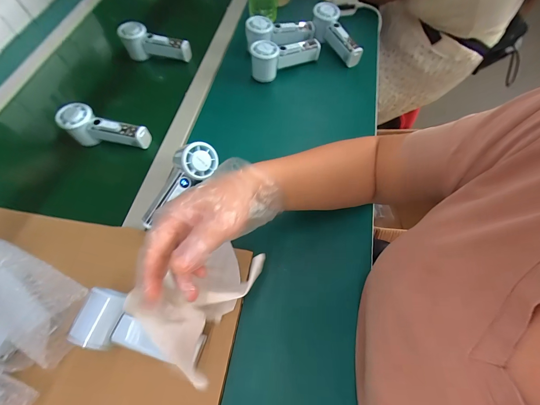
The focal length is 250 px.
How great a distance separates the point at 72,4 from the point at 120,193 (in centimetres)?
71.6

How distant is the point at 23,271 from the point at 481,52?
3.554 feet

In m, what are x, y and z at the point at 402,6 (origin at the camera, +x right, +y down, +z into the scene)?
(0.354, -0.524, 0.680)

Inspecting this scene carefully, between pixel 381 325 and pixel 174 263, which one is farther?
pixel 381 325

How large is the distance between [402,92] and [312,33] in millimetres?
387

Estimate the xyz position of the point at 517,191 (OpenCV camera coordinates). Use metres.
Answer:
(0.186, -0.008, 0.192)

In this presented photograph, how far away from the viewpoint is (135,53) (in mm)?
593

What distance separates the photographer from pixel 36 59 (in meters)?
0.74

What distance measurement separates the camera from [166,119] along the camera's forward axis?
53.06 inches

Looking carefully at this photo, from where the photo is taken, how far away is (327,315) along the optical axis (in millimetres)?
380

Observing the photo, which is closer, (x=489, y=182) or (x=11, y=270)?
(x=489, y=182)

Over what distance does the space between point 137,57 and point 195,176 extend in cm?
42.1

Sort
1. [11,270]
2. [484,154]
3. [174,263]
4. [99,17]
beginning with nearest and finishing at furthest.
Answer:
[174,263]
[484,154]
[11,270]
[99,17]

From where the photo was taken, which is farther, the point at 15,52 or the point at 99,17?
the point at 99,17

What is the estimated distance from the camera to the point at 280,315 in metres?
0.38

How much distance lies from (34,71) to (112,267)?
2.520 ft

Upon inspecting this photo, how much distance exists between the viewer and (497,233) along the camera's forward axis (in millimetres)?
193

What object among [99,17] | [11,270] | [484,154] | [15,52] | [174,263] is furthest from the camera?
[99,17]

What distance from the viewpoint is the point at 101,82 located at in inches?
43.64

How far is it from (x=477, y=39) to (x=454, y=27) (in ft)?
0.27

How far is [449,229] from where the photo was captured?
22.3cm

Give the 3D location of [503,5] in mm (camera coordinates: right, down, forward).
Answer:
(560, -472, 610)

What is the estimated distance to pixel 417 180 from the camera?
0.961ft
